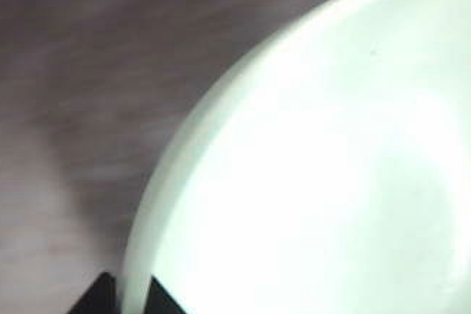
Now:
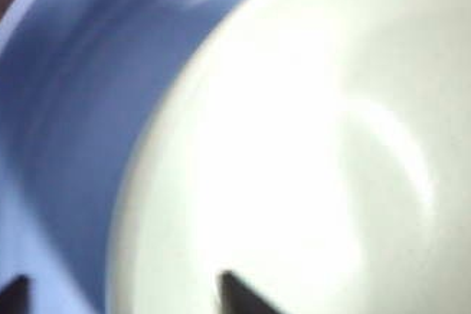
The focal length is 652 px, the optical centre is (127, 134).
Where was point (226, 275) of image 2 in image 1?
on the gripper
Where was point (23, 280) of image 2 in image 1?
on the gripper
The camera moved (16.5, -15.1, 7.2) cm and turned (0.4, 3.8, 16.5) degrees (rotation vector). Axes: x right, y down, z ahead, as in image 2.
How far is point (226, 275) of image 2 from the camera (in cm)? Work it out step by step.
In image 1: it moves with the camera, so can't triangulate
Depth ≈ 11.9 cm
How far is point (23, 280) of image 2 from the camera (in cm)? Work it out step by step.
In image 1: it moves with the camera, so can't triangulate
Depth ≈ 11.9 cm
